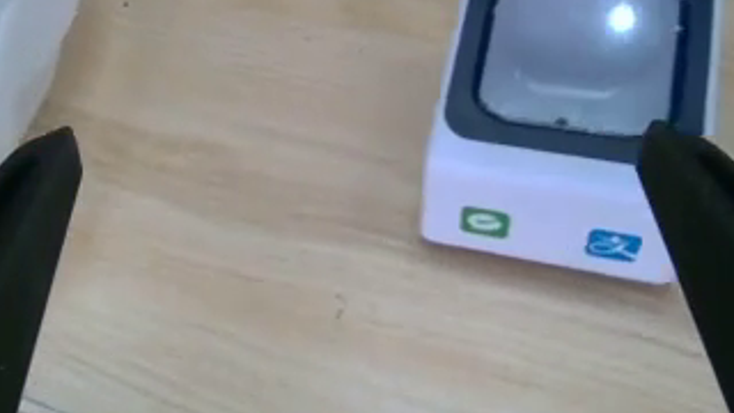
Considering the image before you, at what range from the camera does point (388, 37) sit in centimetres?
37.3

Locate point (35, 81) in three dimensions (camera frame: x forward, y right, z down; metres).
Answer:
(0.334, -0.154, -0.058)

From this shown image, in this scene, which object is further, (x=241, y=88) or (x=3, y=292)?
(x=241, y=88)

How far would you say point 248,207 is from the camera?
324mm

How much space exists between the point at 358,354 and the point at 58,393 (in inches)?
4.63

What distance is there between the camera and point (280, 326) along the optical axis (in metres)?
0.295

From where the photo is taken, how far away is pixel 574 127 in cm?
26.6

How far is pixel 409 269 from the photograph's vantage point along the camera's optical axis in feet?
1.004

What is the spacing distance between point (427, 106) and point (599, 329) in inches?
4.86

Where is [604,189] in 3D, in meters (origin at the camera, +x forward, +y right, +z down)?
(0.262, 0.080, -0.006)

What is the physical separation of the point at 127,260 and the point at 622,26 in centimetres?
21.8

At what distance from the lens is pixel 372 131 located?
13.49 inches

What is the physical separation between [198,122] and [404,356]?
14.9cm

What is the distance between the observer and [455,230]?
29.4 centimetres

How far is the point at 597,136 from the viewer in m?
0.262

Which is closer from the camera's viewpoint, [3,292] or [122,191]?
[3,292]

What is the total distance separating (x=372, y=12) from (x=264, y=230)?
0.135 m

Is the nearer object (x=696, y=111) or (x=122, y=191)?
(x=696, y=111)

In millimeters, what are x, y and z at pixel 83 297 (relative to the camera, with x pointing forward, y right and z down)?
(306, -118, 38)

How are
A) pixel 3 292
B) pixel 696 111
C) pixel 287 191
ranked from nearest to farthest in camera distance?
pixel 3 292 → pixel 696 111 → pixel 287 191

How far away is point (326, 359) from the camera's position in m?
0.288

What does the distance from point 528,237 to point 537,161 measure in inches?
1.41

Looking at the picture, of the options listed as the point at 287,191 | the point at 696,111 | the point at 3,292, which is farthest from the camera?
the point at 287,191
